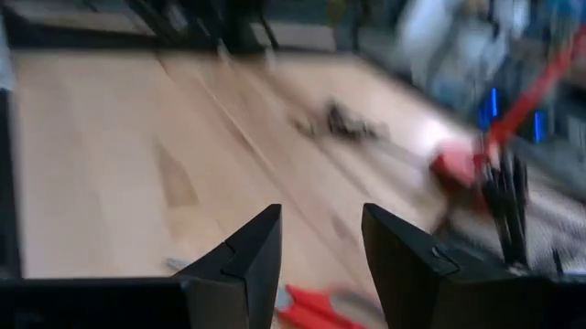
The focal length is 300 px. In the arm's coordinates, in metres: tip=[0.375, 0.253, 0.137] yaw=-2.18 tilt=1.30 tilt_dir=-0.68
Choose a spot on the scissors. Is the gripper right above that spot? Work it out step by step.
Scissors: pixel (306, 307)
Where the gripper would land: below the image
Gap right in the image ≈ 0.032 m
Gap up in the image ≈ 0.047 m
Image right, in the arm's axes = (cos(yaw), sin(yaw)) = (cos(-2.18), sin(-2.18)) = (-0.572, -0.820)
Image up, in the arm's axes = (-sin(yaw), cos(yaw)) = (0.820, -0.572)
Move = gap right × image right + gap up × image up = 0.032 × (-0.572, -0.820) + 0.047 × (0.820, -0.572) = (0.020, -0.053) m
New position = tip + move = (0.375, 0.253) + (0.020, -0.053) = (0.395, 0.200) m
Length of the move = √(0.020² + (-0.053)²) = 0.057 m
Lined up (within 0.02 m)? 0.057 ≥ 0.02, so no
